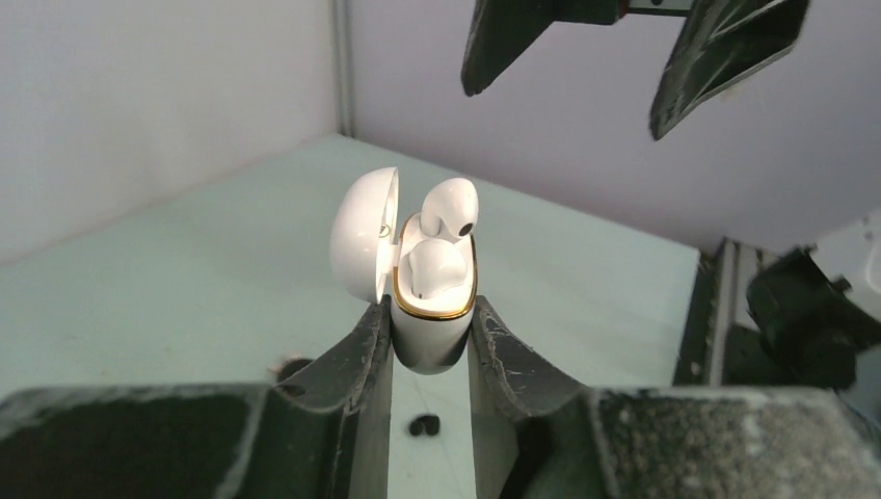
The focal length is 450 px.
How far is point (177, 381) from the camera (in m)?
0.406
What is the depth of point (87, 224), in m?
0.582
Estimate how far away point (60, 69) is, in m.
0.504
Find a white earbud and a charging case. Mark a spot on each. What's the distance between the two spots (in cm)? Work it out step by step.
White earbud: at (448, 217), depth: about 13.2 cm
Charging case: at (368, 248), depth: about 10.9 cm
Offset in the image plane: about 2.2 cm
Depth offset = 13.2 - 10.9 = 2.3 cm
Straight-line distance = sqrt(offset in the image plane^2 + depth offset^2) = sqrt(2.2^2 + 2.3^2) = 3.2 cm
